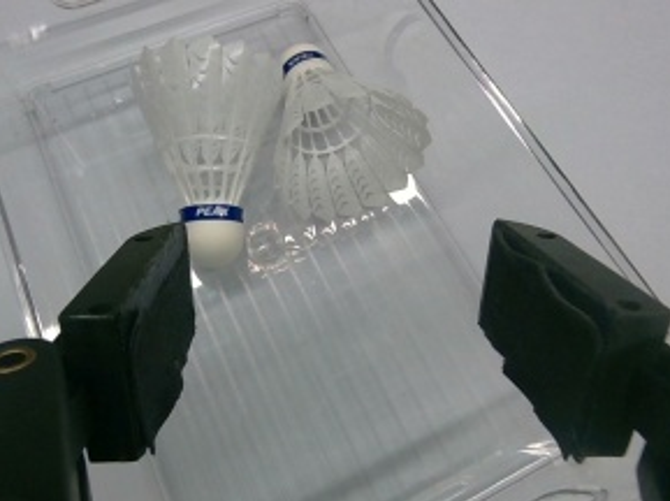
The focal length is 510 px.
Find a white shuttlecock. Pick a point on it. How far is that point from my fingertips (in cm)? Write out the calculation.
Where the fingertips would meet: pixel (326, 256), depth ≈ 10.8 cm
White shuttlecock: pixel (353, 144), depth ≈ 22.9 cm
Ahead = object depth - fingertip depth = 22.9 - 10.8 = 12.1 cm
Right of the fingertips ≈ 1.8 cm
Down from the fingertips ≈ -5.6 cm
Straight-line distance = √(ahead² + right² + down²) = √(12.1² + 1.8² + (-5.6)²) = 13.5 cm
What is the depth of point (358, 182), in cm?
22.8
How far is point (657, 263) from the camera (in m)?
0.226
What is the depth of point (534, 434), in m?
0.197
